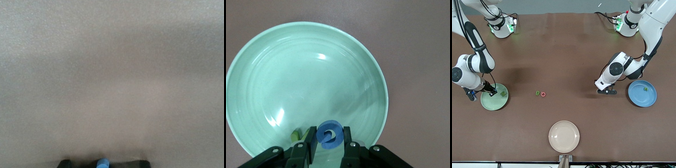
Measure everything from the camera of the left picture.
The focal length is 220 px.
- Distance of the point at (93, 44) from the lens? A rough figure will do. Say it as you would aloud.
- fourteen centimetres
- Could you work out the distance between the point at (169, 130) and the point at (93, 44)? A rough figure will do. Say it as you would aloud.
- seven centimetres
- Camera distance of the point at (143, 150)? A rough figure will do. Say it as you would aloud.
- fifteen centimetres
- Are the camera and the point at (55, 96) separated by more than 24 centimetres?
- nope
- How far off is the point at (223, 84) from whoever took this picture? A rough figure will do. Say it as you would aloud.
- fourteen centimetres
